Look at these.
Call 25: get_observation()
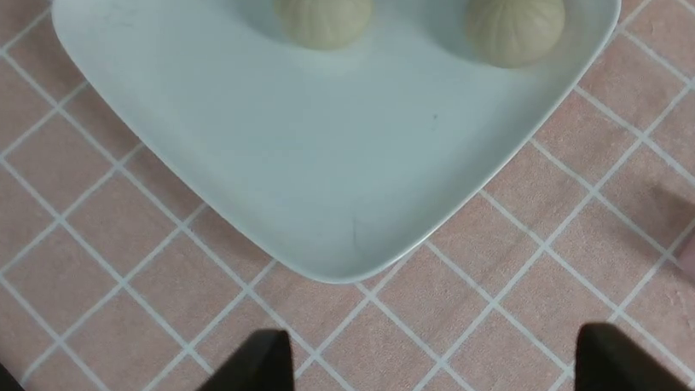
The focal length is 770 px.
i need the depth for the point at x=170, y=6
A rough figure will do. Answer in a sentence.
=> The point at x=170, y=6 sits about 439 mm away.
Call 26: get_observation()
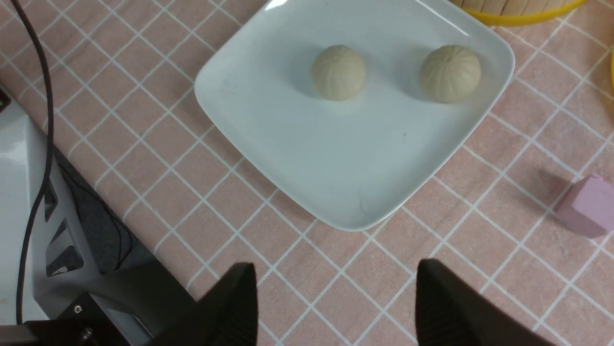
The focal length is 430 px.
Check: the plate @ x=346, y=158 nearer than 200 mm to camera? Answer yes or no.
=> no
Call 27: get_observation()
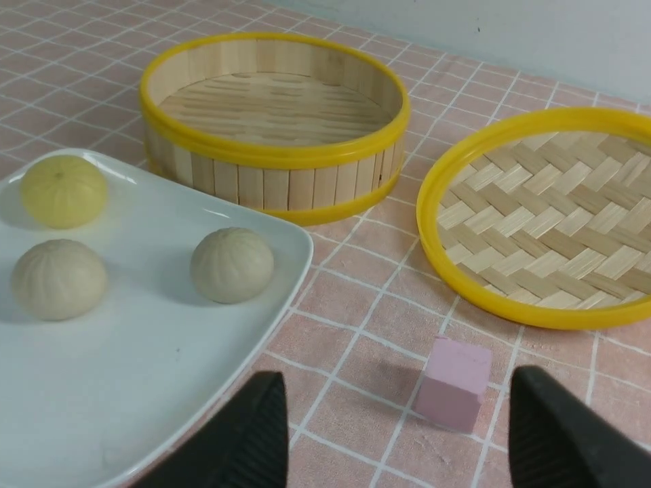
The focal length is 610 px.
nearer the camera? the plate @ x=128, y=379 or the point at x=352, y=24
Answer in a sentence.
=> The nearer one is the plate @ x=128, y=379.
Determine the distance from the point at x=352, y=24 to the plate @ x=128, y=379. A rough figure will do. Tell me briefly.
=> Looks like 622 mm.
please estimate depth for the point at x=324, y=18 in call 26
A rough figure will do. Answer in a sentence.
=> It's about 454 mm away.
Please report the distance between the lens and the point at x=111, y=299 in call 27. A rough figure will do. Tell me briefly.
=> 403 mm.
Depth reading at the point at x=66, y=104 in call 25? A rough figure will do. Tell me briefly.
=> Maybe 431 mm.
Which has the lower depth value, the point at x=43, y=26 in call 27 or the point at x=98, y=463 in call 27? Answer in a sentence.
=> I'd say the point at x=98, y=463 in call 27.
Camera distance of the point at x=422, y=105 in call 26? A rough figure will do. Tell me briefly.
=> About 412 mm from the camera.
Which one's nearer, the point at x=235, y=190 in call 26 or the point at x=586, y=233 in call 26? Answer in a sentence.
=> The point at x=586, y=233 in call 26 is in front.
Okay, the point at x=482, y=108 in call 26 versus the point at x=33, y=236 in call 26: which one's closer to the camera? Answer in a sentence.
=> It's the point at x=482, y=108 in call 26.
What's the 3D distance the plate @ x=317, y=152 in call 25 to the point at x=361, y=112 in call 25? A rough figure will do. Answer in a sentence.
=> My estimate is 33 mm.
